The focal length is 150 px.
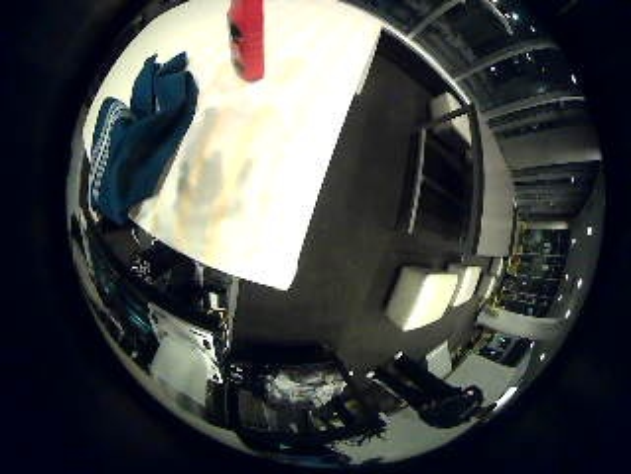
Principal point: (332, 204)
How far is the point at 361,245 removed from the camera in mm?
970

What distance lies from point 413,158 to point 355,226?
2.633ft

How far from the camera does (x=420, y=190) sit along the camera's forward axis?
1.19 meters

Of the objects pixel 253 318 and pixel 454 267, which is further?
pixel 454 267

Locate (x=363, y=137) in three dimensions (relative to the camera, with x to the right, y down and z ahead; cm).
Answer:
(20.5, -43.2, 102.6)

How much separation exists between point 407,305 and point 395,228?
1.945ft

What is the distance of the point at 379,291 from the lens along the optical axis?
1.01m

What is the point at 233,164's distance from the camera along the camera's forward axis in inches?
7.86

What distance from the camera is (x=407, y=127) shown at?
3.987ft

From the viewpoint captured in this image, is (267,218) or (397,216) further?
(397,216)

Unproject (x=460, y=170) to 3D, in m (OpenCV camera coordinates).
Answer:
(1.642, -0.340, 1.565)

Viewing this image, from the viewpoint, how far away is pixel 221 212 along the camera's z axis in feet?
0.62

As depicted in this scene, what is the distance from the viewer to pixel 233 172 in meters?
0.20

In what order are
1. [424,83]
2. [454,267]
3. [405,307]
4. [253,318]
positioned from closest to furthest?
[253,318] → [405,307] → [454,267] → [424,83]

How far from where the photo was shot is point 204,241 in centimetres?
17.7

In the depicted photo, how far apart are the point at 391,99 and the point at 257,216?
1.49 metres

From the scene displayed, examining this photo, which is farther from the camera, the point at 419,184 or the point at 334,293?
the point at 419,184

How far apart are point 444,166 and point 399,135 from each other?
724 millimetres

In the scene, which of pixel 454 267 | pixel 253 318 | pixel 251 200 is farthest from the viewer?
pixel 454 267

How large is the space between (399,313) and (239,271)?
1202mm

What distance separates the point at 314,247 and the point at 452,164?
1.80 m

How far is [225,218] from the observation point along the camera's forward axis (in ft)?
0.63

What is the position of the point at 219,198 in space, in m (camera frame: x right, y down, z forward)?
(-0.177, 0.003, 0.190)
